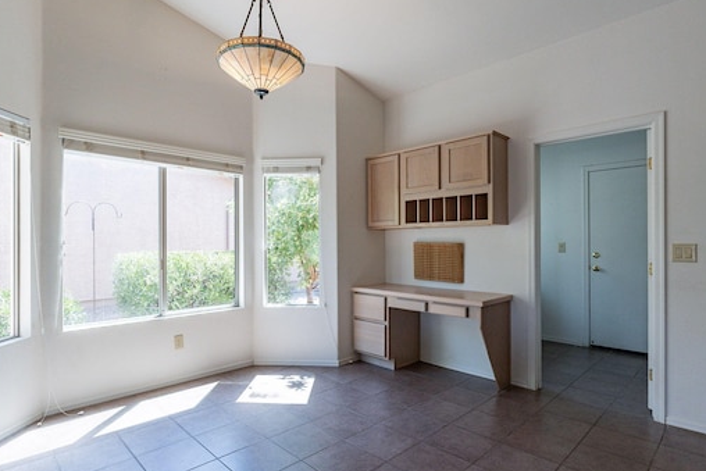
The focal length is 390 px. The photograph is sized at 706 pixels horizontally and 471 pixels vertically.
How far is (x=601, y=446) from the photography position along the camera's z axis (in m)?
2.53

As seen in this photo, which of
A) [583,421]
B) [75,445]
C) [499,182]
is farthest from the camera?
[499,182]

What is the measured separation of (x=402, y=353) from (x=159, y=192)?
9.24 ft

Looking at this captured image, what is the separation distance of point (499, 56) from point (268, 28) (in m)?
2.09

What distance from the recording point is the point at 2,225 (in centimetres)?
257

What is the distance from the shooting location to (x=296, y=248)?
4.07 m

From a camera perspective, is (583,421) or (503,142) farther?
(503,142)

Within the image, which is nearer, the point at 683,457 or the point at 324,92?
the point at 683,457

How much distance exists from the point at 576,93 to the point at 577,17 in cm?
56

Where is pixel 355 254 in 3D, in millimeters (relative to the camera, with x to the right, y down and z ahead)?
(12, 205, 4163)

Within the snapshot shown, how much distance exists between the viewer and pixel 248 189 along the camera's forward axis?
398 cm

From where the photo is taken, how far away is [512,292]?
140 inches

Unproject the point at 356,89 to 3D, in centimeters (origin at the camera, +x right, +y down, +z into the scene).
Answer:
(3, -158, 422)

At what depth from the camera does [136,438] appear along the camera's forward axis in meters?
2.52

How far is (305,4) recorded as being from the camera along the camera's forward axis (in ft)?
10.3

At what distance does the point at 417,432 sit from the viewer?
105 inches

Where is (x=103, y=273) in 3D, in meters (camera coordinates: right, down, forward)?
(-2.08, 0.31, 3.15)

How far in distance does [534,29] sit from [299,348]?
11.6 feet

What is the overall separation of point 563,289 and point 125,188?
5003 millimetres

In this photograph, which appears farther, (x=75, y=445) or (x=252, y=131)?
(x=252, y=131)

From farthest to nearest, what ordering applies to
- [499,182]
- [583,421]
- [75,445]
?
[499,182] > [583,421] > [75,445]

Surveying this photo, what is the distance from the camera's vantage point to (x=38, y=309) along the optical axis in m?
2.74

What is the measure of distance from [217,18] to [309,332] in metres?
3.15
